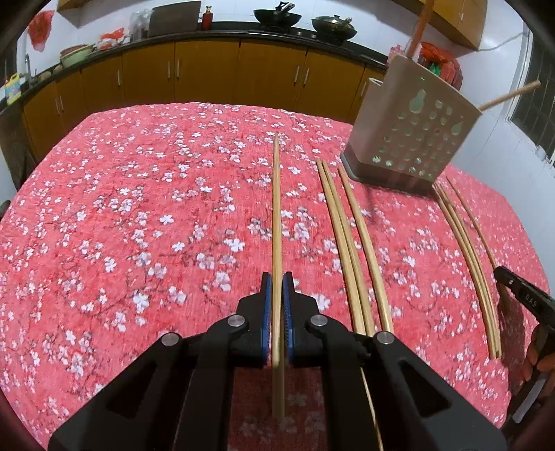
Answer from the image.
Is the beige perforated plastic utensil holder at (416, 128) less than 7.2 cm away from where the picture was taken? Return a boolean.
false
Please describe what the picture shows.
The picture shows a red table covering with a white floral pattern, on which several thin wooden sticks lie near a perforated holder, with dark gripper parts in the foreground and kitchen cabinets and a countertop in the background.
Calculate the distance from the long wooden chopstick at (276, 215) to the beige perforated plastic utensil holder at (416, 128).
about 16.5 cm
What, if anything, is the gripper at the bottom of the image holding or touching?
The gripper appears to have a long, thin wooden stick between its dark jaws.
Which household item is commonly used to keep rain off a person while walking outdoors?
An umbrella.
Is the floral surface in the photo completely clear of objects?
No, it is not.
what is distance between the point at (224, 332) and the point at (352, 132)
about 23.3 cm
